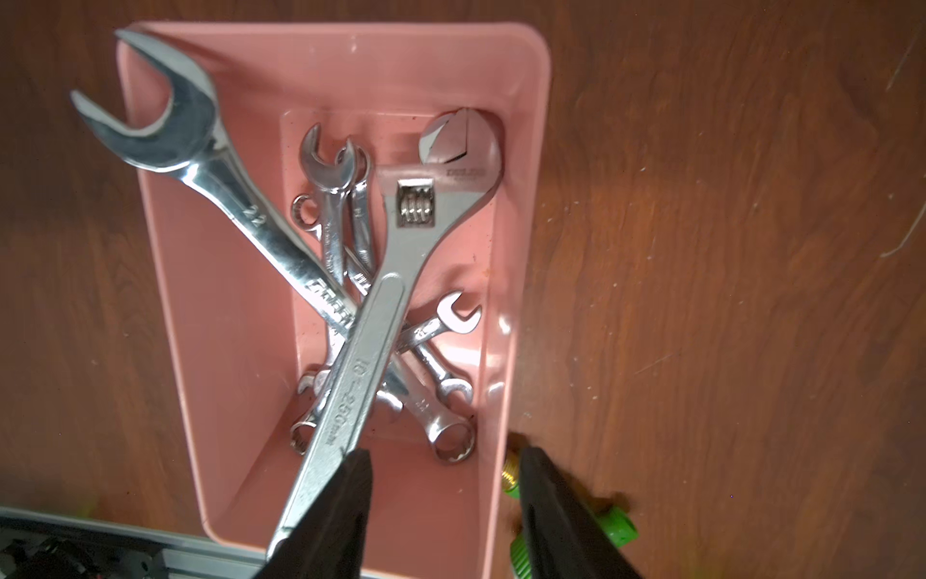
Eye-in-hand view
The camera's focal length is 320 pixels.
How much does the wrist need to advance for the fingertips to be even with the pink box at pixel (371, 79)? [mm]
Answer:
approximately 103 mm
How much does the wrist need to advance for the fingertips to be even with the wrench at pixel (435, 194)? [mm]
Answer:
approximately 98 mm
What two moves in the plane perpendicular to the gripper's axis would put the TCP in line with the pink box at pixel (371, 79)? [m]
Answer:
left 0.037 m, up 0.100 m
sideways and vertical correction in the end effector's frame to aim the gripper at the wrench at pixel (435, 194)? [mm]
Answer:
left 9 mm, up 54 mm
